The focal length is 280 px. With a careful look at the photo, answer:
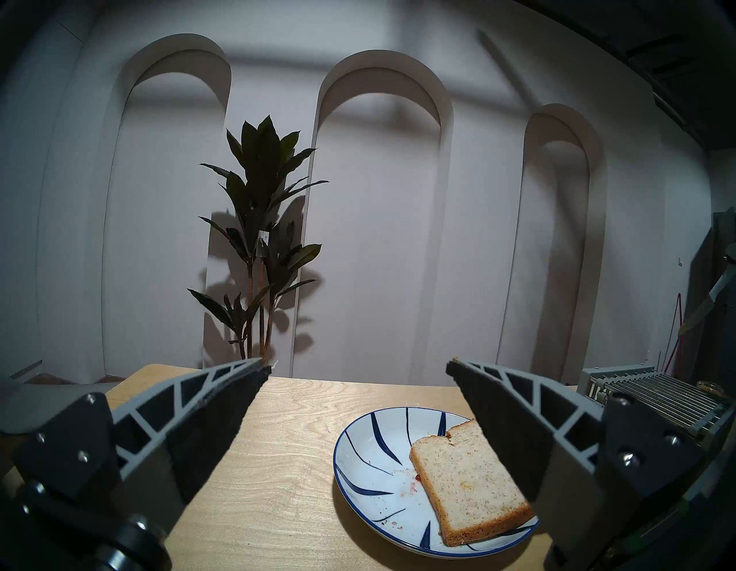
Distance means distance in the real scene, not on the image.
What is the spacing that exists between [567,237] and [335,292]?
1763mm

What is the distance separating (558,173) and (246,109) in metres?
2.137

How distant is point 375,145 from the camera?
5.559 feet

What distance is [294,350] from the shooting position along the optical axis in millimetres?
1752

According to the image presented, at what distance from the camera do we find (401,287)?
1805mm

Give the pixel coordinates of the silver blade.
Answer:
(710, 299)

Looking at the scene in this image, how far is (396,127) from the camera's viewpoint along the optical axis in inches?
66.97

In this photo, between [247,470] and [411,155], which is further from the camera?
[411,155]

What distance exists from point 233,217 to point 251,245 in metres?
0.271

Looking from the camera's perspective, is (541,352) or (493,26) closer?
(493,26)

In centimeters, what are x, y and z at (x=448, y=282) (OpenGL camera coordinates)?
(49.9, 0.8, -163.1)

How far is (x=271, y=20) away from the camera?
1.345 m

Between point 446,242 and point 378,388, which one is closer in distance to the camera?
point 378,388

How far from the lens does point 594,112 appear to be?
169.0 centimetres

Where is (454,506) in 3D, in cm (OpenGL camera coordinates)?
(7.7, -18.8, -20.9)

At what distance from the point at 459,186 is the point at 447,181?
0.077m

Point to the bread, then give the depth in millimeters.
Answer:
(467, 489), 227 millimeters

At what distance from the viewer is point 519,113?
1606 mm

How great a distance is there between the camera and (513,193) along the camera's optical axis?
1642 millimetres
